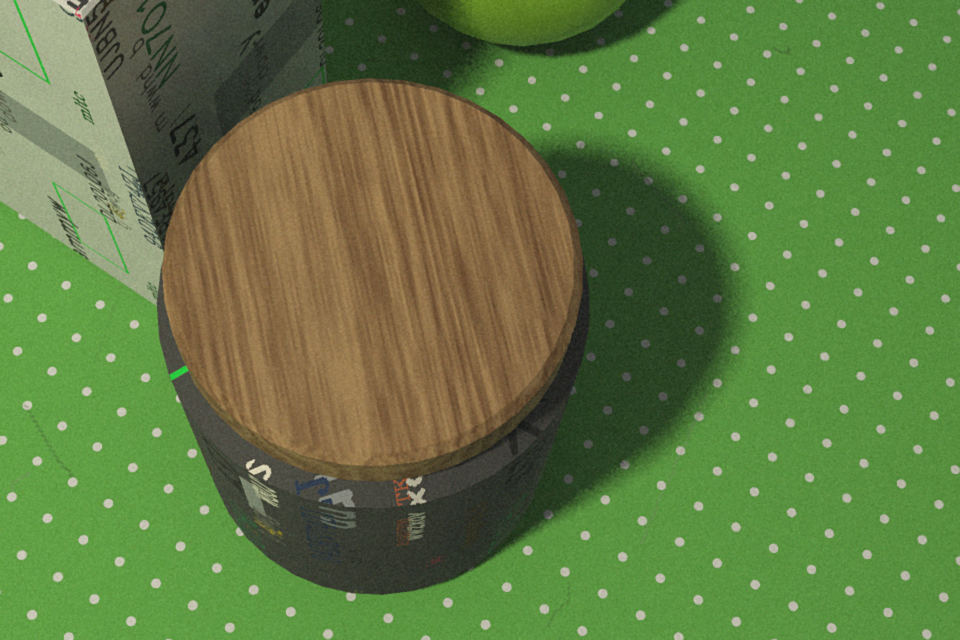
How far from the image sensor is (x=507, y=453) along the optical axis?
0.993 feet

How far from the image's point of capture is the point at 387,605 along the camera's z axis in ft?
1.271

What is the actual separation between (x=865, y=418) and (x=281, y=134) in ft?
0.622

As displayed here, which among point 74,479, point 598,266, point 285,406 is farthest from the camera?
point 598,266

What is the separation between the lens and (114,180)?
1.105 feet

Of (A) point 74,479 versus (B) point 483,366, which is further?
(A) point 74,479

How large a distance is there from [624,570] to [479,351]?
0.409 ft

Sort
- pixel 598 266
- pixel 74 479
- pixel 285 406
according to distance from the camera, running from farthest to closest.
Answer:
pixel 598 266, pixel 74 479, pixel 285 406

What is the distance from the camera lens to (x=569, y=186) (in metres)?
0.432

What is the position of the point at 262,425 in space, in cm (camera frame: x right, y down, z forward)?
(-4.0, 1.9, 28.3)

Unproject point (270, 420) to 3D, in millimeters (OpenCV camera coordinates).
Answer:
(-39, 19, 283)

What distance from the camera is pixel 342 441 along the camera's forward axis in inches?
11.12

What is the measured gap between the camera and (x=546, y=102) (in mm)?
441

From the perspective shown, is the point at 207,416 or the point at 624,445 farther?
the point at 624,445

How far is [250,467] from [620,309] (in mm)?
149

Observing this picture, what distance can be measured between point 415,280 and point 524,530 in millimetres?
121

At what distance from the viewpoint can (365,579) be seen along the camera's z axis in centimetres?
36.5

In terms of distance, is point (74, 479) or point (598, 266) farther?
point (598, 266)

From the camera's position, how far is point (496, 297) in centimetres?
29.4

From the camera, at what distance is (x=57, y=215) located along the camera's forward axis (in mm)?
395

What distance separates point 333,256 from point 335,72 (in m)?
0.157

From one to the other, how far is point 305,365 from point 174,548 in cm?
12.2

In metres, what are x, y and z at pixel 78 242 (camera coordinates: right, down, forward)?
(-0.106, -0.020, 0.405)
